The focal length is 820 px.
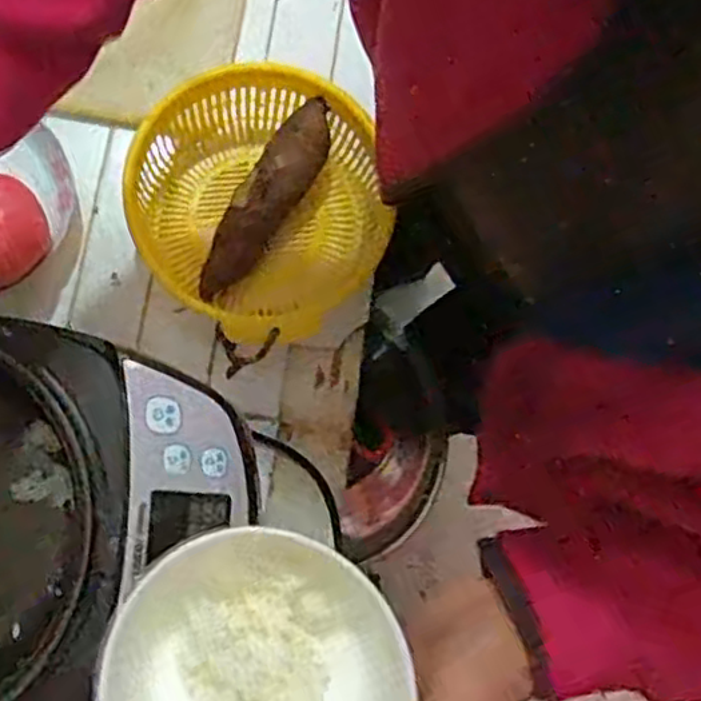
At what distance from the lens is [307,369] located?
2.202 ft

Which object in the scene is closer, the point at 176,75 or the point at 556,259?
the point at 556,259

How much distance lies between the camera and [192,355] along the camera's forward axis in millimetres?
654

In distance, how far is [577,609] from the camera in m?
0.455

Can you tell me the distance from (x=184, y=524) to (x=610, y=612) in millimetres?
224

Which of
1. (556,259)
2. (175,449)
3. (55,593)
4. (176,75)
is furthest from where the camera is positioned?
(176,75)

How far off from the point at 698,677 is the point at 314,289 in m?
0.360

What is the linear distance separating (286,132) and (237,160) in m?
0.070

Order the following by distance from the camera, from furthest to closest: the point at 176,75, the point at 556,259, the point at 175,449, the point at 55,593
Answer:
1. the point at 176,75
2. the point at 556,259
3. the point at 55,593
4. the point at 175,449

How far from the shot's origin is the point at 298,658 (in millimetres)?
408

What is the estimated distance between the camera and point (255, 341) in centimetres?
59.9

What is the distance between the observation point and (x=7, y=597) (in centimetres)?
55.8

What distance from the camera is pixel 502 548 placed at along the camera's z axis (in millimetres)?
476

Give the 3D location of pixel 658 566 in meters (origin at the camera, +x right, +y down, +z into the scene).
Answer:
(0.155, 0.109, 0.470)

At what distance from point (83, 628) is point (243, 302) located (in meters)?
0.273

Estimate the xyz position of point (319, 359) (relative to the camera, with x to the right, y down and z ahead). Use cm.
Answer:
(-2.8, 0.6, 67.4)

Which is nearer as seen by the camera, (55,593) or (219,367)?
(55,593)

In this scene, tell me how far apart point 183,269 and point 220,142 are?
0.128m

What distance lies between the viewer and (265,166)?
2.093 feet

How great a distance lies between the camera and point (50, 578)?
1.835ft

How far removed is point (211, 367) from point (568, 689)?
0.343 meters

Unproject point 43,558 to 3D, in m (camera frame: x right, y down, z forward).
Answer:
(-0.215, 0.144, 0.564)
